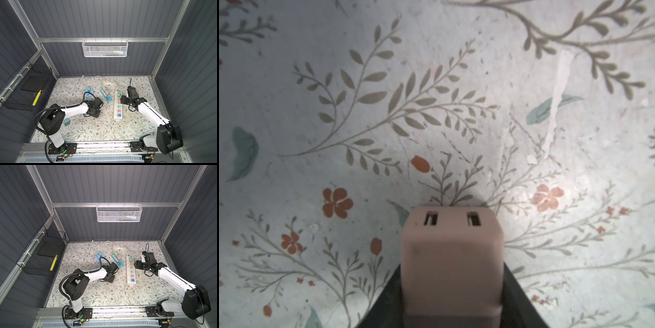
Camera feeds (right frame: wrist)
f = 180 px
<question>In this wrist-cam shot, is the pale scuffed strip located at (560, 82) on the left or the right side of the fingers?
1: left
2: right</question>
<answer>2</answer>
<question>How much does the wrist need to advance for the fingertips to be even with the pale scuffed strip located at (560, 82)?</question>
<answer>2 centimetres</answer>
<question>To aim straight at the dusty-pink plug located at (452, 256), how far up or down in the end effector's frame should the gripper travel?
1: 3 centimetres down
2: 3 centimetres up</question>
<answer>2</answer>
